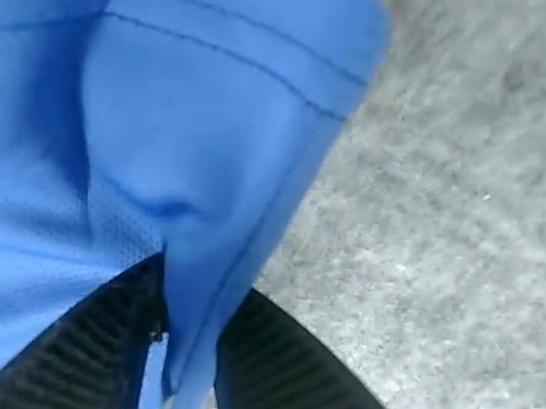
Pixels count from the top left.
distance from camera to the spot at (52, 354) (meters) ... 0.096
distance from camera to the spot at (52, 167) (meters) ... 0.131
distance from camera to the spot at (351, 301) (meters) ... 0.149
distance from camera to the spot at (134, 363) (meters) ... 0.101
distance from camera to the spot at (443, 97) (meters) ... 0.123
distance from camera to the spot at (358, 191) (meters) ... 0.134
